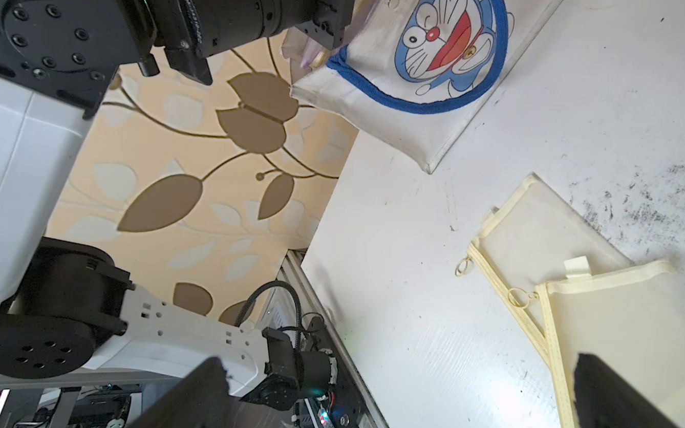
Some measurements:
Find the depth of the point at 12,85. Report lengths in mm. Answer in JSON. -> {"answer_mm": 228}
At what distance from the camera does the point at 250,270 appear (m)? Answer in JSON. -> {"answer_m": 0.868}
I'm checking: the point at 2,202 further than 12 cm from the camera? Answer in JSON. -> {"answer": true}
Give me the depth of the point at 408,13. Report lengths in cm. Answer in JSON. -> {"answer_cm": 33.2}
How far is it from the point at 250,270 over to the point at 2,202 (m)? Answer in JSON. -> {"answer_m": 0.617}
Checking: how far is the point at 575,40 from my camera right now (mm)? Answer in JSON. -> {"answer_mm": 355}
